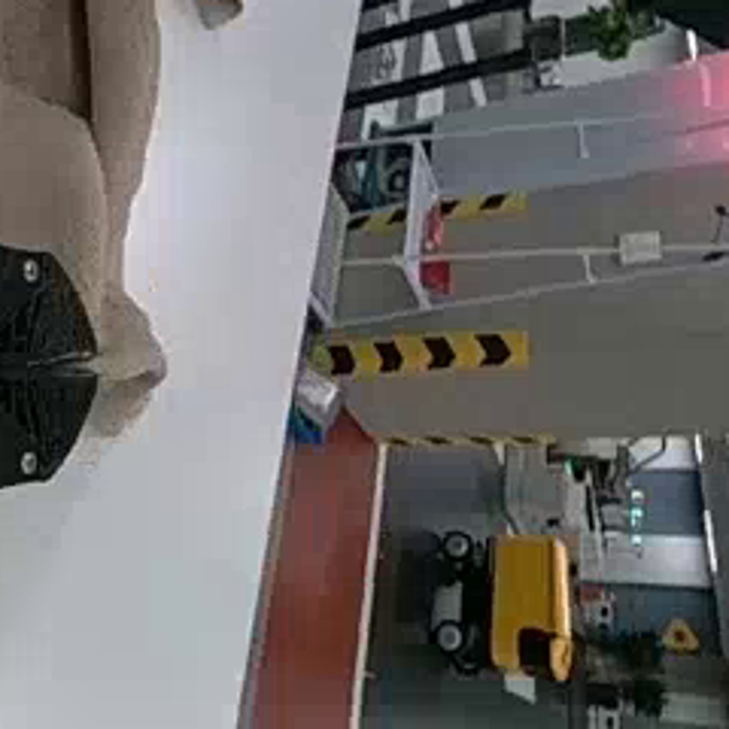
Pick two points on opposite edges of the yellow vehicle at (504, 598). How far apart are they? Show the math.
Actual size ≈ 71.3 cm
Edges: (500, 668), (509, 538)
Size in the image = √((509 − 500)² + (668 − 538)²) = 130 px
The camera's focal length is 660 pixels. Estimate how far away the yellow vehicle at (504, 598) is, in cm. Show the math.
Distance from the camera = focal length × actual size ÷ size in the image = 660 × 71.3 ÷ 130 = 362.0 cm
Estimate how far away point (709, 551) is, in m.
12.014
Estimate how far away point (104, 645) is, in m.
0.351
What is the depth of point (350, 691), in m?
2.681
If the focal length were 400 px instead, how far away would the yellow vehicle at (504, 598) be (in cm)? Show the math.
Distance from the camera = focal length × actual size ÷ size in the image = 400 × 71.3 ÷ 130 = 219.4 cm
